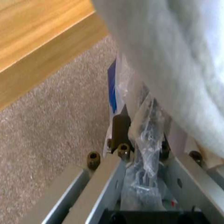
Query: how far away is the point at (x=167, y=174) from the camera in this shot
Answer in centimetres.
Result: 9.6 centimetres
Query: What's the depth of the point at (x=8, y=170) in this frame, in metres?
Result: 0.276 metres
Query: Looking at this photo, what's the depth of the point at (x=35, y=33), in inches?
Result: 9.1 inches
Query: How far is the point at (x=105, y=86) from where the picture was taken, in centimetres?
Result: 33.7 centimetres
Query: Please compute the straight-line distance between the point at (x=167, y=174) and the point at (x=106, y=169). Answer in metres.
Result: 0.042 metres
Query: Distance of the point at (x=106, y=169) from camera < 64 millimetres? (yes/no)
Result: no
